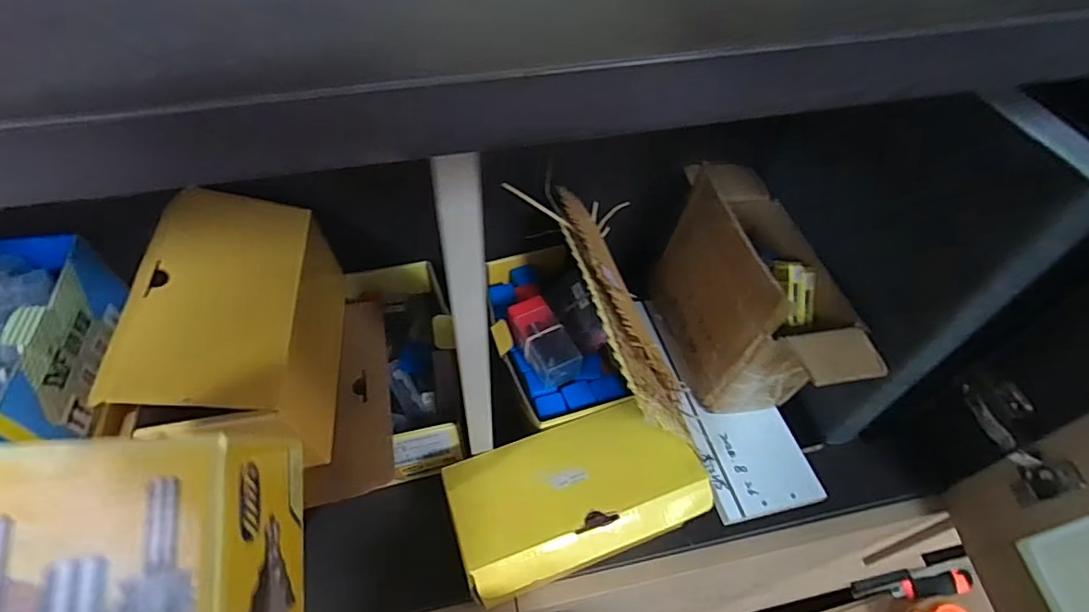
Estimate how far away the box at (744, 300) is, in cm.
50.9
